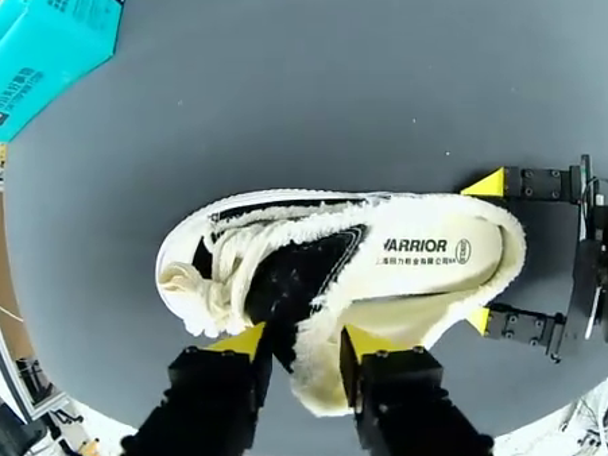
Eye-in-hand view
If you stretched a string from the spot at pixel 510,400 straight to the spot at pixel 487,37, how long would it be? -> From the spot at pixel 510,400 to the spot at pixel 487,37 it is 35.7 centimeters.
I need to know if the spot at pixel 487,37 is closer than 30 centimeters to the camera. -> Yes.
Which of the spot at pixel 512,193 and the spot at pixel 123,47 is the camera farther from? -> In terms of distance to the camera, between the spot at pixel 512,193 and the spot at pixel 123,47 the larger belongs to the spot at pixel 123,47.
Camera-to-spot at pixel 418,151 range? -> The spot at pixel 418,151 appears at a camera distance of 19.7 centimeters.
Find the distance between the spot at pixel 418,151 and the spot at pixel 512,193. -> Between the spot at pixel 418,151 and the spot at pixel 512,193, the distance is 7.8 centimeters.
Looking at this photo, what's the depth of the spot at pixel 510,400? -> The z-distance from the camera to the spot at pixel 510,400 is 19.6 centimeters.
